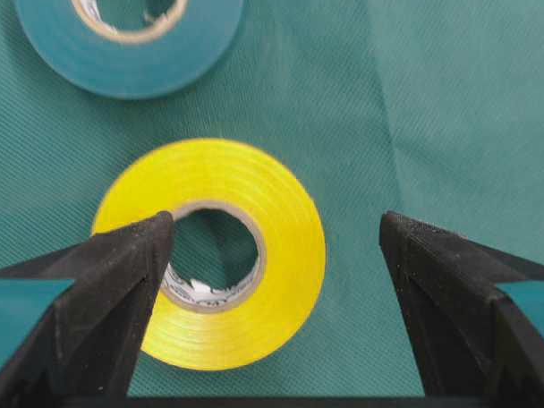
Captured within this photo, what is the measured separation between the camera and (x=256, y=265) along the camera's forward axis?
189mm

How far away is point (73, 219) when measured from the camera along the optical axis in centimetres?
19.6

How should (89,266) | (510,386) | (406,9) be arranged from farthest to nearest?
(406,9) → (89,266) → (510,386)

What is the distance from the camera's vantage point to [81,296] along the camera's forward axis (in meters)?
0.101

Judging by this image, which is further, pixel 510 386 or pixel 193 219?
pixel 193 219

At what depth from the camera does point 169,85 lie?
0.175 m

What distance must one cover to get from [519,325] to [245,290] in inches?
4.16

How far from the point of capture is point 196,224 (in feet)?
0.644

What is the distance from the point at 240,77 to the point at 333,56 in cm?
3.2

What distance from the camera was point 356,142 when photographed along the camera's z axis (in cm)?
19.6

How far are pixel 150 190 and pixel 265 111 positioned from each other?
4.8 cm

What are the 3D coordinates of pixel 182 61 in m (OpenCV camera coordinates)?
(-0.028, -0.044, 0.174)

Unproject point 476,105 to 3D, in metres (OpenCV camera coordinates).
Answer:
(0.070, -0.034, 0.196)

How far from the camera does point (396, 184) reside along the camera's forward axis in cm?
19.8

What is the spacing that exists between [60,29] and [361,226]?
0.117 metres

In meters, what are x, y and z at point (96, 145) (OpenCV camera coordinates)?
(-0.060, -0.020, 0.193)

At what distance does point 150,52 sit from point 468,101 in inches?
4.22

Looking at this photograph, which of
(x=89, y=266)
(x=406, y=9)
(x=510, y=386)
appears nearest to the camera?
(x=510, y=386)

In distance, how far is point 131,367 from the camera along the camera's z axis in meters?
0.133

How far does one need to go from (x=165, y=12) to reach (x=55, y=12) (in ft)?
0.117

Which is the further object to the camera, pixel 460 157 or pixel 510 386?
pixel 460 157

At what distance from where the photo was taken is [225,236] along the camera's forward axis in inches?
7.76
